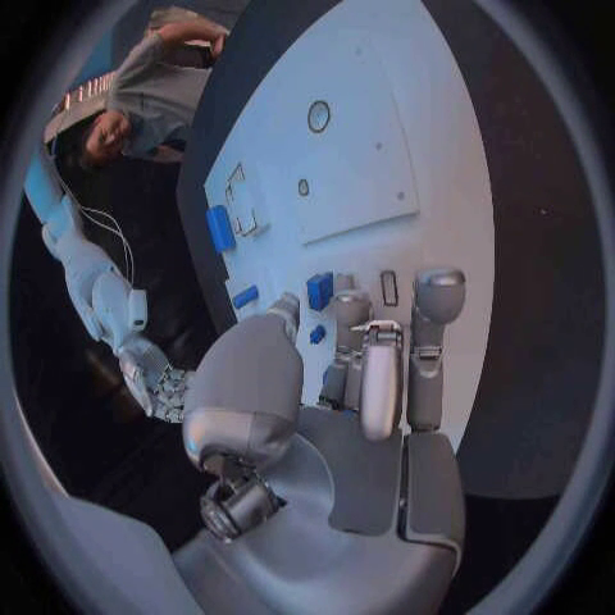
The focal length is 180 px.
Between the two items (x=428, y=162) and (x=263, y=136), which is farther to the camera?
(x=263, y=136)

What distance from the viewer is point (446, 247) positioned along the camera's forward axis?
0.095 meters

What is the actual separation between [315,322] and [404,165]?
0.504 ft

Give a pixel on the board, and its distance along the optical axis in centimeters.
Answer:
[372,142], 9.6 centimeters

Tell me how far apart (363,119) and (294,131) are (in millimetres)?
66

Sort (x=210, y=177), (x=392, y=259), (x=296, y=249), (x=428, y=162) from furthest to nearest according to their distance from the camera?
(x=210, y=177)
(x=296, y=249)
(x=392, y=259)
(x=428, y=162)

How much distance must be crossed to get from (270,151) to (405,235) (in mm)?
146

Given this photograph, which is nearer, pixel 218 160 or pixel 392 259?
pixel 392 259

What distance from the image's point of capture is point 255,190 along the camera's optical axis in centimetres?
17.6

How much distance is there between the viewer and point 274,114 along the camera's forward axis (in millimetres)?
132

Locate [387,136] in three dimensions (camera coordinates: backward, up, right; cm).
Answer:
(-8.9, 9.0, 5.1)

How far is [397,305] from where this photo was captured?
5.02 inches

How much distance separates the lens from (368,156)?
102mm

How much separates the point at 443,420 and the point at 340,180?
0.696 ft

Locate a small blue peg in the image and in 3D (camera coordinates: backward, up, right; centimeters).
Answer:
(318, 290), at (-14.0, 1.0, 0.6)

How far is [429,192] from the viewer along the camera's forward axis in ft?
0.295

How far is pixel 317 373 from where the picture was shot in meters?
0.241

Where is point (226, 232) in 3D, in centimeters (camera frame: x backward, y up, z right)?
(-24.2, 9.0, -13.1)

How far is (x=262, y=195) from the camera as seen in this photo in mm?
181

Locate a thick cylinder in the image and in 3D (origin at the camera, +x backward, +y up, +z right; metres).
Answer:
(219, 229), at (-0.235, 0.092, -0.139)
